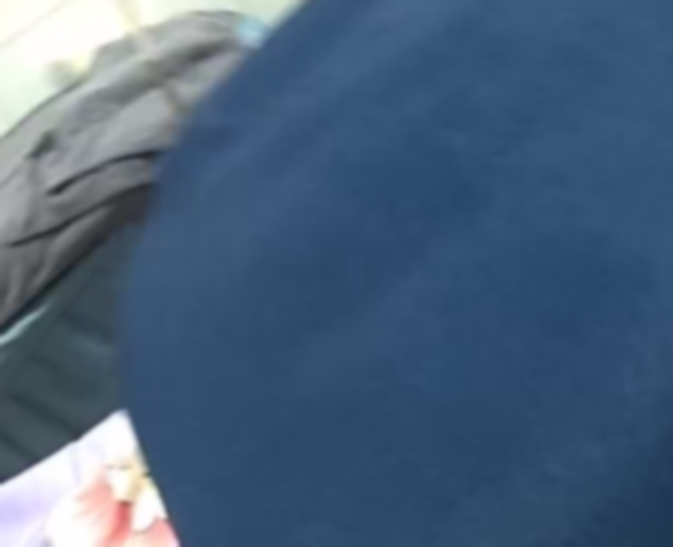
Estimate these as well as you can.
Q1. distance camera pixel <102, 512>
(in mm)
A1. 347

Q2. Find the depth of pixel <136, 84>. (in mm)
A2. 803

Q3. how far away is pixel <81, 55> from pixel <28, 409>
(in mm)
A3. 839

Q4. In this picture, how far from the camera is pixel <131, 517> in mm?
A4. 337

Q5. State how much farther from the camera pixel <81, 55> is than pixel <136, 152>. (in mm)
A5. 573

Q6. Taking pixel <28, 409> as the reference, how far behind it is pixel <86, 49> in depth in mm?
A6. 425

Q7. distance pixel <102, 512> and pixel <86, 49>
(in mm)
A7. 1233

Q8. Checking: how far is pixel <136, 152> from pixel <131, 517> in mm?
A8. 499

